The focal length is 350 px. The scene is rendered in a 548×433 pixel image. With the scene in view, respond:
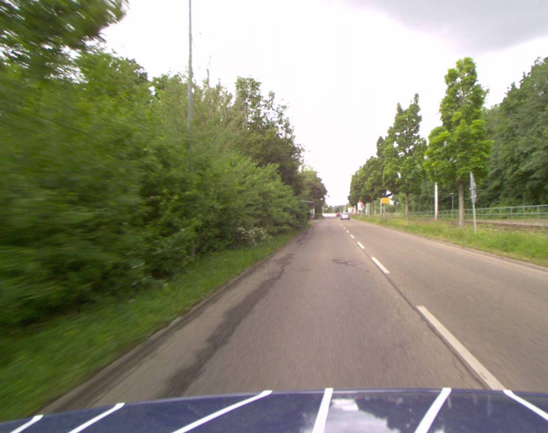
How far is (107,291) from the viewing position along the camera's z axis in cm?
552

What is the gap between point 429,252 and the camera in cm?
1250

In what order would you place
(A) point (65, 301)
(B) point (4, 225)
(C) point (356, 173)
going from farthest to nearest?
1. (C) point (356, 173)
2. (A) point (65, 301)
3. (B) point (4, 225)

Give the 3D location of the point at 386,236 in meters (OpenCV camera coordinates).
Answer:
(7.28, 1.26, 21.39)

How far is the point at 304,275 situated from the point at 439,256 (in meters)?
5.25

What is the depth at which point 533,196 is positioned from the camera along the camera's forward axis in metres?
32.2

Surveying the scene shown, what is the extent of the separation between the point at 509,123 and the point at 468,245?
2669cm

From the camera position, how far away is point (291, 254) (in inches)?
550

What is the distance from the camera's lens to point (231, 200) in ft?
34.9

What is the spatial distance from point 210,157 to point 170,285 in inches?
130

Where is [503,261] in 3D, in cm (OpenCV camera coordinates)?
(664, 131, 911)

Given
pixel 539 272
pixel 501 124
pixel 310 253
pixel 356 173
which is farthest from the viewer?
pixel 356 173

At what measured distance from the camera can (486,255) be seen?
10317 mm

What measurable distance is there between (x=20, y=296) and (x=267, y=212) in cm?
1243

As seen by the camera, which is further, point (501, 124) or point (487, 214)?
point (487, 214)

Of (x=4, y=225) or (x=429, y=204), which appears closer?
(x=4, y=225)

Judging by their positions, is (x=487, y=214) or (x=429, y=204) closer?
(x=487, y=214)

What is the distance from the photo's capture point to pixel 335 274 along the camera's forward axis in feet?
30.1

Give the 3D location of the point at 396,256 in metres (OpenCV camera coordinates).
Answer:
(4.41, 1.44, 11.86)

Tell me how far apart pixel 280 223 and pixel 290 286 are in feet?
31.2

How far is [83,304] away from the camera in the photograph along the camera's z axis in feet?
17.4

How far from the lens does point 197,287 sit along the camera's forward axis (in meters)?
7.36

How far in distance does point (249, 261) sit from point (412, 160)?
21.2 m
